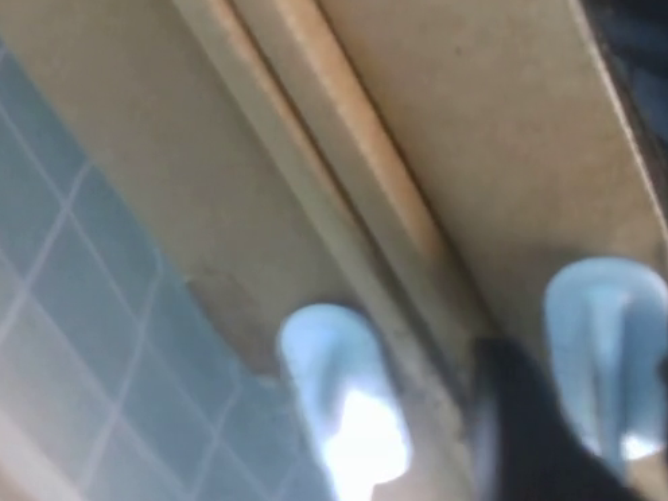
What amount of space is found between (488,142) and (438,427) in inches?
2.05

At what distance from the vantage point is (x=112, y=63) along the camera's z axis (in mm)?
109

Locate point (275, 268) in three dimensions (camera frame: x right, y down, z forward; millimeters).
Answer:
(-9, 3, 123)

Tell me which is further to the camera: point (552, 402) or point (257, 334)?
point (257, 334)

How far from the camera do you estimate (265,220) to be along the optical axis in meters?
0.119

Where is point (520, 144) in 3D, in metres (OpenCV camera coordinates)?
(0.024, -0.014, 0.108)

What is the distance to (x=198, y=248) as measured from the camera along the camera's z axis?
0.124 metres

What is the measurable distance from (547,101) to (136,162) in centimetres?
5.7

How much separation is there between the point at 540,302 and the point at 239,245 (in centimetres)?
4.5

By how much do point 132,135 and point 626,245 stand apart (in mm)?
70

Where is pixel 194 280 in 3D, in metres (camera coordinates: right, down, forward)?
(-0.022, 0.005, 0.127)

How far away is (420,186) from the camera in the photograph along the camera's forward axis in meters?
0.115

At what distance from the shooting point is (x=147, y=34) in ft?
0.347

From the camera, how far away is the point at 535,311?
0.406 feet

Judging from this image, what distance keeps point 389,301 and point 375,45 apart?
3.8 cm

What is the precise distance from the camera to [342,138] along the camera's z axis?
0.107 metres

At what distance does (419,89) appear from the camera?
0.348 feet

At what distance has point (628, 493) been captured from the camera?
0.249ft
